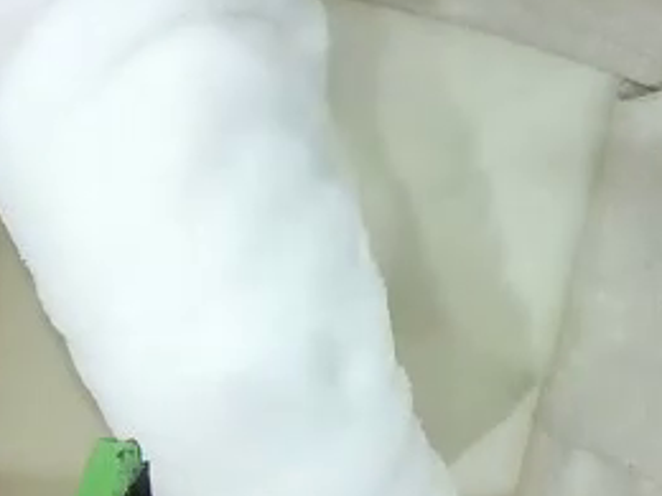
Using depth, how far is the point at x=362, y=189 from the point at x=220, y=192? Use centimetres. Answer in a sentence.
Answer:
That's roughly 9.7 centimetres.
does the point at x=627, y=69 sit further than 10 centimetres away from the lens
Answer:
yes
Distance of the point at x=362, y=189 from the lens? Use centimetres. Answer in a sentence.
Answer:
It's about 27.4 centimetres away.
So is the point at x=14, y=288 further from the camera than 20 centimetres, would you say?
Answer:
yes
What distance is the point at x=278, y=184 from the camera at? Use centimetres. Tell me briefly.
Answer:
Estimated at 18.8 centimetres.
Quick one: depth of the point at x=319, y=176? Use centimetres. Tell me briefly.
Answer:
Estimated at 19.7 centimetres.
